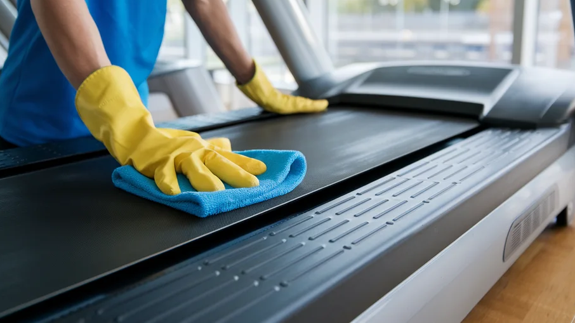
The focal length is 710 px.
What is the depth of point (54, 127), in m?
1.188
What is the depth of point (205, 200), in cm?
80.8
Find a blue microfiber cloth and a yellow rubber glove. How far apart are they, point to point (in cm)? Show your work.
Blue microfiber cloth: at (229, 197), depth ≈ 83.2 cm
Yellow rubber glove: at (154, 143), depth ≈ 90.2 cm
Difference in the image plane ≈ 11.8 cm
Depth difference = 90.2 − 83.2 = 7.0 cm
Straight-line distance = √(difference in the image plane² + depth difference²) = √(11.8² + 7.0²) = 13.7 cm
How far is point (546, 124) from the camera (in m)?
1.291
